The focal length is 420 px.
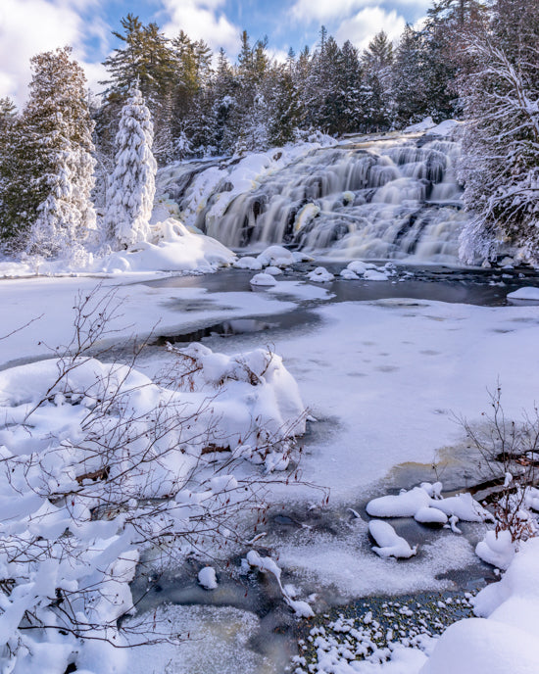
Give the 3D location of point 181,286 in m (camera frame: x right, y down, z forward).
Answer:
(-2.95, -1.70, 14.11)

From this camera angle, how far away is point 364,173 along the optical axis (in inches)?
1016

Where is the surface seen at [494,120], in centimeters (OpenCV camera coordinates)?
(733, -704, 1366)

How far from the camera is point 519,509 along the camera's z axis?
2908 millimetres

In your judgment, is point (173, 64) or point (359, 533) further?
point (173, 64)

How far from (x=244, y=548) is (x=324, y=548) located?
537mm

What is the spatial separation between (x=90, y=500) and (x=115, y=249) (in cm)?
1992

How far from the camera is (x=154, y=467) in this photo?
11.2 feet

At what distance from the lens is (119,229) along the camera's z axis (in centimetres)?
2023

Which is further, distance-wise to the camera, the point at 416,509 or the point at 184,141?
the point at 184,141

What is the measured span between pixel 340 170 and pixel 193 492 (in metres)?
26.7

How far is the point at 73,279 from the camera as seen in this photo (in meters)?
14.6

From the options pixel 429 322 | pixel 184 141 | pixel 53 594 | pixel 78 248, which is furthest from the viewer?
pixel 184 141

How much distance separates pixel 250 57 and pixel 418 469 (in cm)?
6383

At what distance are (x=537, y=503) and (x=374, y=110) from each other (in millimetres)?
46375

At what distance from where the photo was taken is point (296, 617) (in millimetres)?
2285

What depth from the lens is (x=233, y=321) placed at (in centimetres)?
931

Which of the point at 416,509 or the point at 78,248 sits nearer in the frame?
the point at 416,509

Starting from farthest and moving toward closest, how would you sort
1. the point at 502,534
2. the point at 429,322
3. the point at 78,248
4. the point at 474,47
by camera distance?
the point at 78,248 > the point at 474,47 > the point at 429,322 > the point at 502,534

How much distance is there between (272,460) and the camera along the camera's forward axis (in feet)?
12.3

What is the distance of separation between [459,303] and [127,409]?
9870 mm

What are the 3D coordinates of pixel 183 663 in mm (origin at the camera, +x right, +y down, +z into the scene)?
(-413, 1575, 2020)

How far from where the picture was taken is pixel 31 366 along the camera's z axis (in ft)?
13.6
